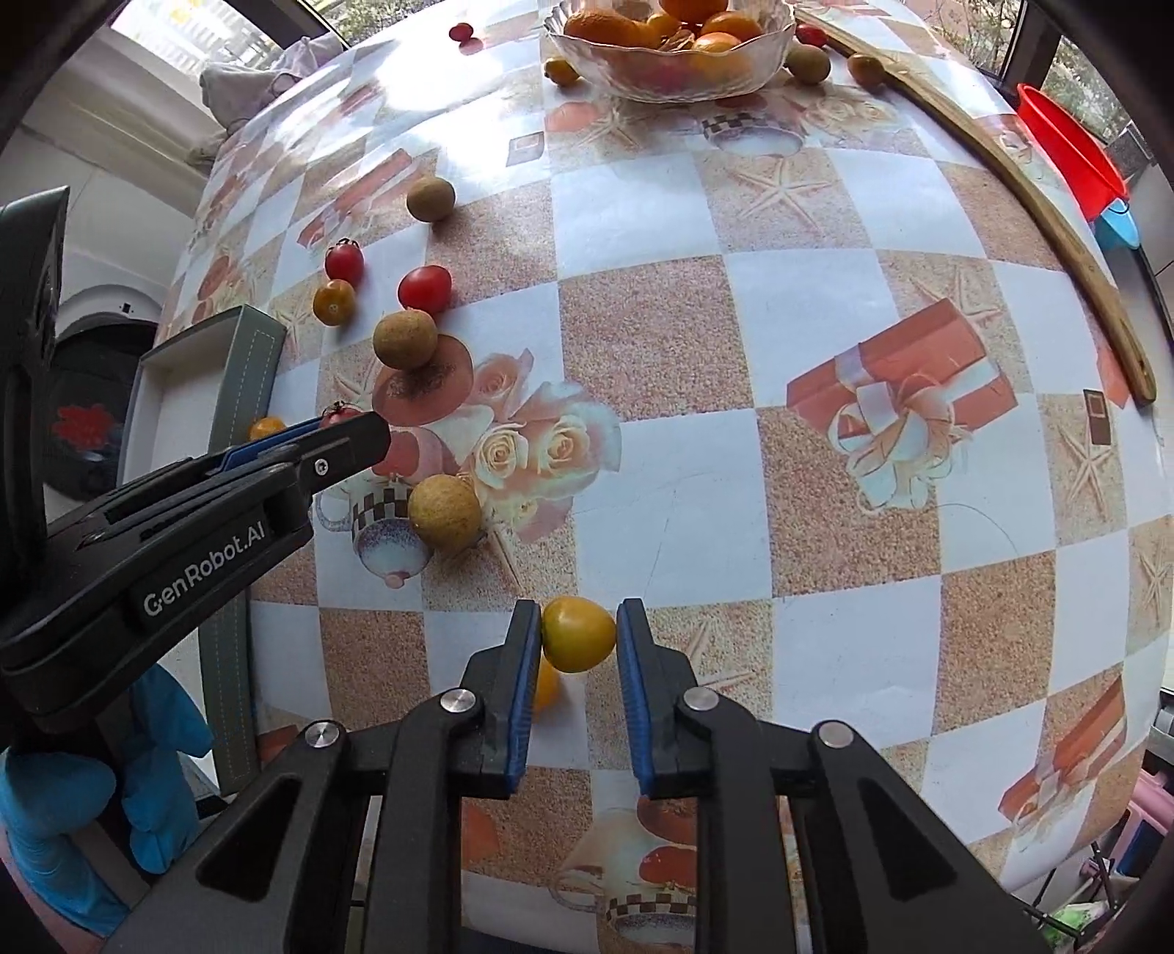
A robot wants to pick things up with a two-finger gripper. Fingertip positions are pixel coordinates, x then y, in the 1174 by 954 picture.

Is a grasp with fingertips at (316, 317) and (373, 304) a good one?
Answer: Yes

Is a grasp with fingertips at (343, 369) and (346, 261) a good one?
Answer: No

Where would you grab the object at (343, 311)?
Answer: [[307, 322], [387, 293]]

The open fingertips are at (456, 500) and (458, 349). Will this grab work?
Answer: No

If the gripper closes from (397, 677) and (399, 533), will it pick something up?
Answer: No

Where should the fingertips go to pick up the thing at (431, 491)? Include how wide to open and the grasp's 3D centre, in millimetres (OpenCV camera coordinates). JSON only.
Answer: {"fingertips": [[453, 578], [464, 451]], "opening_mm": 47, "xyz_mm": [-43, 5, 162]}

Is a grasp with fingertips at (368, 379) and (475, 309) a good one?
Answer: Yes

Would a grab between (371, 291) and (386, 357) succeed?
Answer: No

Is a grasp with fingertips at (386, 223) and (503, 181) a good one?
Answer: Yes

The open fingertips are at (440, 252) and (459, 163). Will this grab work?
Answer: Yes

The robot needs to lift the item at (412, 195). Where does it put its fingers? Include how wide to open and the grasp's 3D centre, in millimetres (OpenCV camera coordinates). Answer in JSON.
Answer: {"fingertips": [[404, 237], [475, 179]], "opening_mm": 45, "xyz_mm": [-67, -145, 180]}

